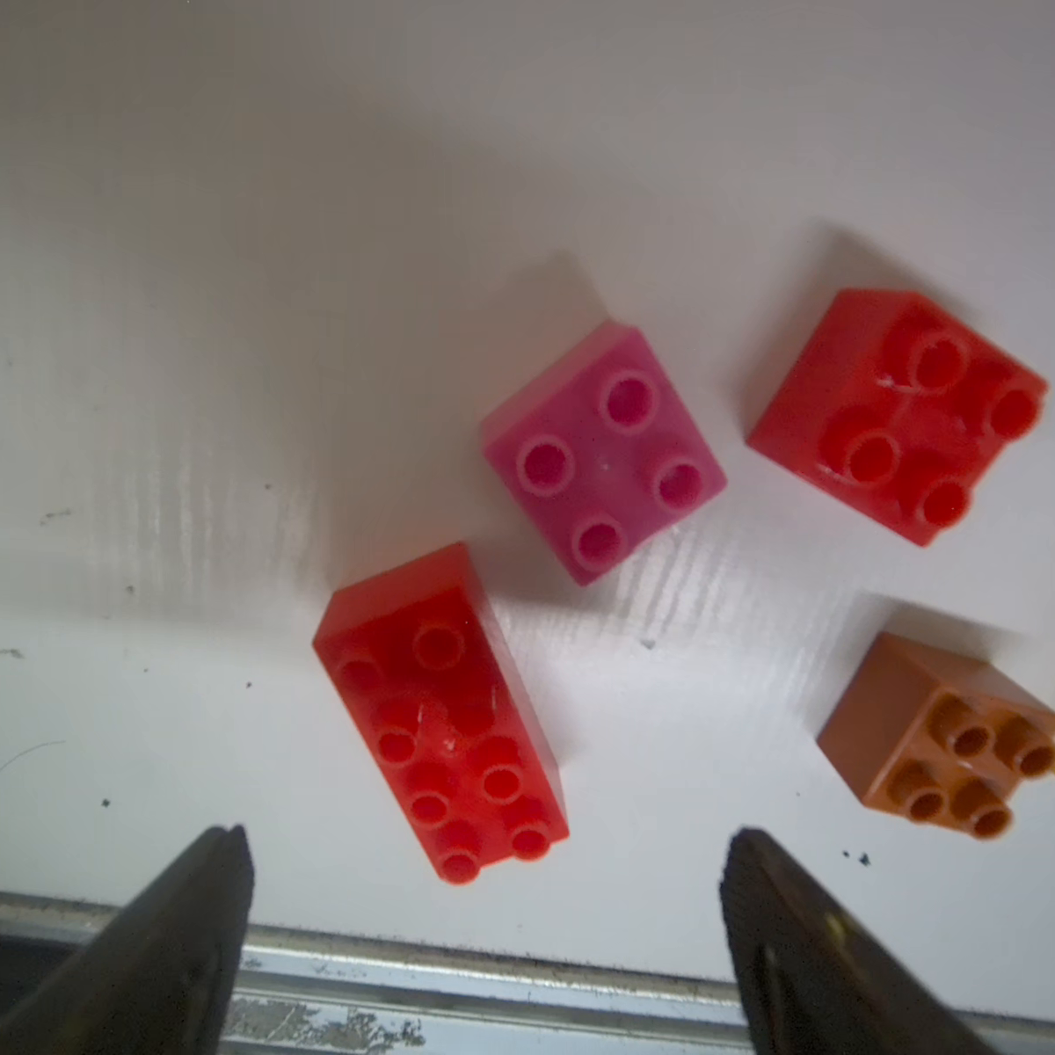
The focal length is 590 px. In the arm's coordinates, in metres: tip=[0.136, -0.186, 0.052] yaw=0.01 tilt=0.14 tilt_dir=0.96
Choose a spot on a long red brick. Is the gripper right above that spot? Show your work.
Long red brick: pixel (439, 712)
Going straight down, the gripper lands at: (476, 751)
Error right in the image: about -0.007 m
Error up in the image: about 0.007 m
Image right, in the arm's axes = (cos(yaw), sin(yaw)) = (cos(0.01), sin(0.01)) = (1.000, 0.010)
Image up, in the arm's axes = (-sin(yaw), cos(yaw)) = (-0.010, 1.000)
Move = error right * image right + error up * image up = -0.007 * (1.000, 0.010) + 0.007 * (-0.010, 1.000) = (-0.007, 0.007) m
New position = tip + move = (0.136, -0.186) + (-0.007, 0.007) = (0.129, -0.179) m
Length of the move = sqrt((-0.007)^2 + 0.007^2) = 0.010 m
Lined up (within 0.02 m)? 0.010 < 0.02, so yes
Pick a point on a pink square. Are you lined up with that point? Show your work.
Pink square: pixel (604, 453)
Going straight down, the gripper lands at: (476, 751)
Error right in the image: about 0.023 m
Error up in the image: about 0.056 m
Image right, in the arm's axes = (cos(yaw), sin(yaw)) = (cos(0.01), sin(0.01)) = (1.000, 0.010)
Image up, in the arm's axes = (-sin(yaw), cos(yaw)) = (-0.010, 1.000)
Move = error right * image right + error up * image up = 0.023 * (1.000, 0.010) + 0.056 * (-0.010, 1.000) = (0.022, 0.056) m
New position = tip + move = (0.136, -0.186) + (0.022, 0.056) = (0.158, -0.130) m
Length of the move = sqrt(0.022^2 + 0.056^2) = 0.060 m
Lined up (within 0.02 m)? 0.060 >= 0.02, so no
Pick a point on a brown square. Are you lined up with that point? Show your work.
Brown square: pixel (941, 731)
Going straight down, the gripper lands at: (476, 751)
Error right in the image: about 0.096 m
Error up in the image: about 0.000 m
Image right, in the arm's axes = (cos(yaw), sin(yaw)) = (cos(0.01), sin(0.01)) = (1.000, 0.010)
Image up, in the arm's axes = (-sin(yaw), cos(yaw)) = (-0.010, 1.000)
Move = error right * image right + error up * image up = 0.096 * (1.000, 0.010) + 0.000 * (-0.010, 1.000) = (0.096, 0.001) m
New position = tip + move = (0.136, -0.186) + (0.096, 0.001) = (0.232, -0.185) m
Length of the move = sqrt(0.096^2 + 0.001^2) = 0.096 m
Lined up (within 0.02 m)? 0.096 >= 0.02, so no
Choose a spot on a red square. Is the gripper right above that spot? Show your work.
Red square: pixel (896, 411)
Going straight down, the gripper lands at: (476, 751)
Error right in the image: about 0.071 m
Error up in the image: about 0.062 m
Image right, in the arm's axes = (cos(yaw), sin(yaw)) = (cos(0.01), sin(0.01)) = (1.000, 0.010)
Image up, in the arm's axes = (-sin(yaw), cos(yaw)) = (-0.010, 1.000)
Move = error right * image right + error up * image up = 0.071 * (1.000, 0.010) + 0.062 * (-0.010, 1.000) = (0.070, 0.063) m
New position = tip + move = (0.136, -0.186) + (0.070, 0.063) = (0.206, -0.123) m
Length of the move = sqrt(0.070^2 + 0.063^2) = 0.094 m
Lined up (within 0.02 m)? 0.094 >= 0.02, so no
